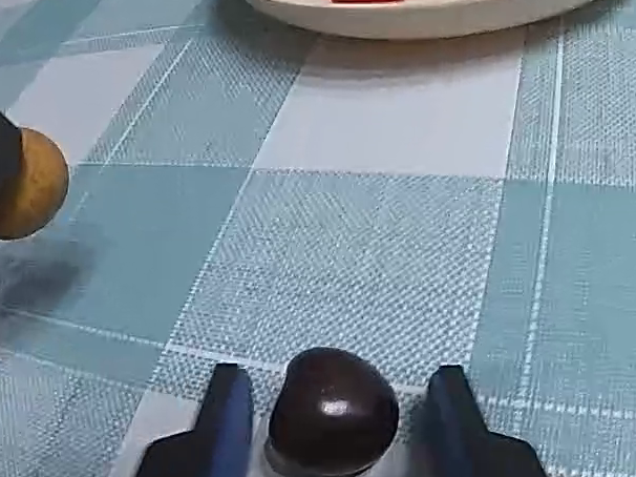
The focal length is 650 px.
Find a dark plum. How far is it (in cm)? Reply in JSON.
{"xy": [335, 415], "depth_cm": 13.3}
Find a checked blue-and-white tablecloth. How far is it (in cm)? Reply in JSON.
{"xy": [619, 239], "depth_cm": 17.0}
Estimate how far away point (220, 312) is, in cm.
19.3
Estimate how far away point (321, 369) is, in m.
0.139
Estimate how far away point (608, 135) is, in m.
0.195
